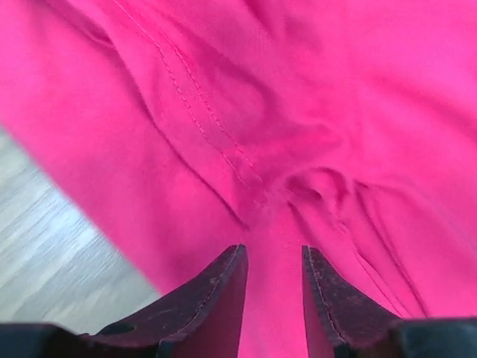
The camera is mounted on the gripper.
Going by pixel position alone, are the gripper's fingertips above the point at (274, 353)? Yes.
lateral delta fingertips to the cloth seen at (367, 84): About 44 mm right, I think.
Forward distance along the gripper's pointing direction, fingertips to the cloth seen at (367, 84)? I'd say 84 mm.
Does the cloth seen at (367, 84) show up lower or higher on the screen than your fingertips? In the image, the cloth seen at (367, 84) appears higher than the fingertips.
